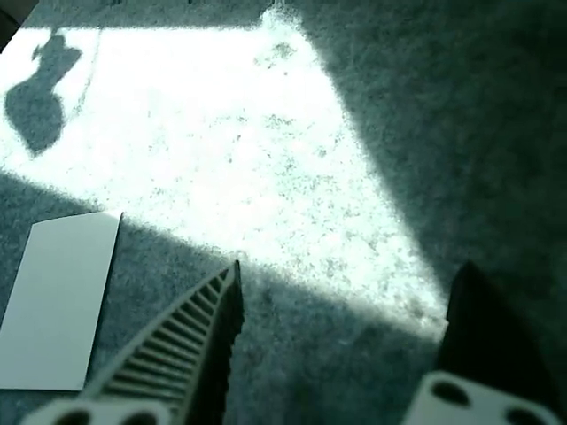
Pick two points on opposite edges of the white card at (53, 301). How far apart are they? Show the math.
Actual size ≈ 9.0 cm
Edge pixels: (34, 389), (73, 215)
Size in the image = sqrt((73 - 34)^2 + (389 - 215)^2) = 178 px
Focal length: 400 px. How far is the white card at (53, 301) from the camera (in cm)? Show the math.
Distance = focal length * actual size / size in the image = 400 * 9.0 / 178 = 20.2 cm
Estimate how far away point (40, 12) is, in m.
0.36
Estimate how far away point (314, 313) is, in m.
0.15
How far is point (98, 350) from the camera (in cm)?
18.0
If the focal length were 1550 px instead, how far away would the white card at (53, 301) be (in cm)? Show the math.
Distance = focal length * actual size / size in the image = 1550 * 9.0 / 178 = 78.4 cm
